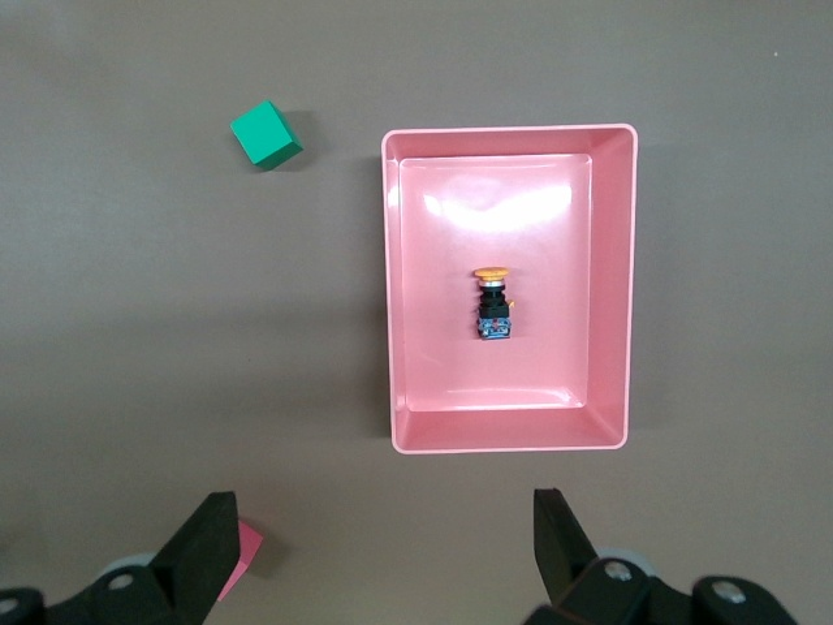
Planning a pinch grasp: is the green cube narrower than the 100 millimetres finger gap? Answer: yes
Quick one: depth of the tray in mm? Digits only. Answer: 514
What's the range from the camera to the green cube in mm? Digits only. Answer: 523
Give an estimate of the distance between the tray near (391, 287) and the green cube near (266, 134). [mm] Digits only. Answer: 207
